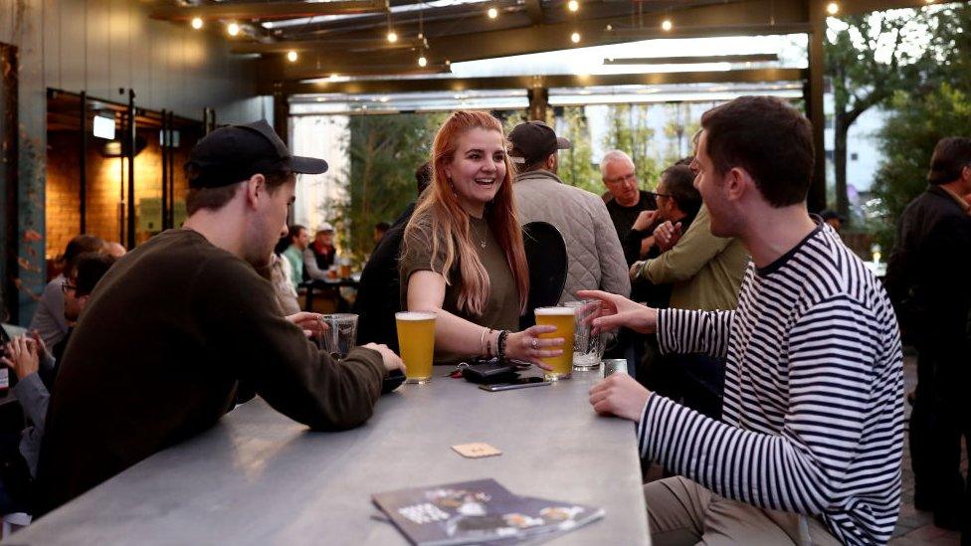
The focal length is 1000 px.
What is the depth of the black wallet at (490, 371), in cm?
234.6
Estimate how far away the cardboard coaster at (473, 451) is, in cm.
163.8
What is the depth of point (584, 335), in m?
2.475
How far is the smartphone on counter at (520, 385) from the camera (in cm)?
229.7
